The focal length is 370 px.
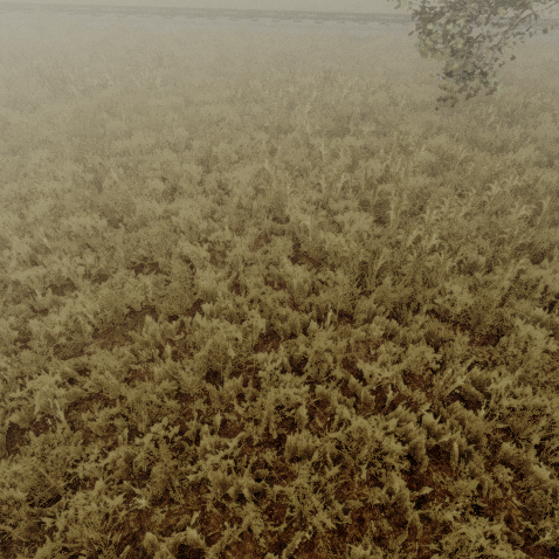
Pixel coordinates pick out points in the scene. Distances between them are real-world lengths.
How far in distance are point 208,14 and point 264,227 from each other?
17.8 meters

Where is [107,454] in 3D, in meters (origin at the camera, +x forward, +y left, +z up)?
(3.91, 1.76, -1.78)

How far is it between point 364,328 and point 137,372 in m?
2.89

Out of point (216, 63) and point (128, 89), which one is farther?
point (216, 63)

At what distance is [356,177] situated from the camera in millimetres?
7482

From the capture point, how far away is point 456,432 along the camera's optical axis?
12.0 feet

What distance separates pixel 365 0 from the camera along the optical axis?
88.4 ft

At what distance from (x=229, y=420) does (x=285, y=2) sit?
30.0 m

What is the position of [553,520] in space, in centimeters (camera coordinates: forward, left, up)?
(329, -241, -212)

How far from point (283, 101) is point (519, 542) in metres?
9.90

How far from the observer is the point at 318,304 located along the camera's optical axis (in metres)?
5.01

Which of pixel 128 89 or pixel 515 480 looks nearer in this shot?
pixel 515 480

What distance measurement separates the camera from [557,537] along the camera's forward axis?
10.7 ft

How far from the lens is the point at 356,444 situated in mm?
3687

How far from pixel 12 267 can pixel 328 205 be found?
5.12 meters

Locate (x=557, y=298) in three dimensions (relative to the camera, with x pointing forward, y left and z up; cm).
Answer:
(539, -406, -28)

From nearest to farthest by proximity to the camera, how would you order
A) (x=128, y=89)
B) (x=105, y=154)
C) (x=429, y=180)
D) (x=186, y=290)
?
(x=186, y=290)
(x=429, y=180)
(x=105, y=154)
(x=128, y=89)

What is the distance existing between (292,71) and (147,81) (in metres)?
4.61

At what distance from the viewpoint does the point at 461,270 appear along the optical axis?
19.4 feet

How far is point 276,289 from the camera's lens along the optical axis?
5637 mm

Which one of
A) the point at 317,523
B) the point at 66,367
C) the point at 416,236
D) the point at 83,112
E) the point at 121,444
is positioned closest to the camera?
the point at 317,523

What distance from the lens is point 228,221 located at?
21.5ft

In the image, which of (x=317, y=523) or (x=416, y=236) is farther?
(x=416, y=236)
